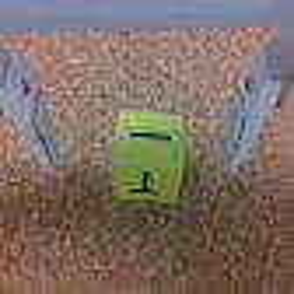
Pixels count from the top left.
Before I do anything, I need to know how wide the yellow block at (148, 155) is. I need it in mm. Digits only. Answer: 33
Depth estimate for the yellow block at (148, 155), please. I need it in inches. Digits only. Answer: 6.8
